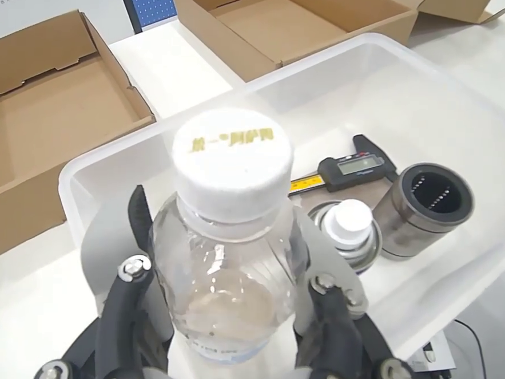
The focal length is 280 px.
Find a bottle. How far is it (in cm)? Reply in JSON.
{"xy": [230, 251], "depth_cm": 9.6}
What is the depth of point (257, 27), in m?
0.453
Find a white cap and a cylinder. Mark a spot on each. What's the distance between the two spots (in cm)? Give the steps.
White cap: pixel (233, 157), depth: about 8.0 cm
Cylinder: pixel (418, 220), depth: about 17.9 cm
Gap across the image: about 12.5 cm
Depth gap = 17.9 - 8.0 = 9.9 cm
Distance = sqrt(gap across the image^2 + depth gap^2) = sqrt(12.5^2 + 9.9^2) = 15.9 cm
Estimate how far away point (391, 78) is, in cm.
24.8
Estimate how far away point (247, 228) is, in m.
0.089
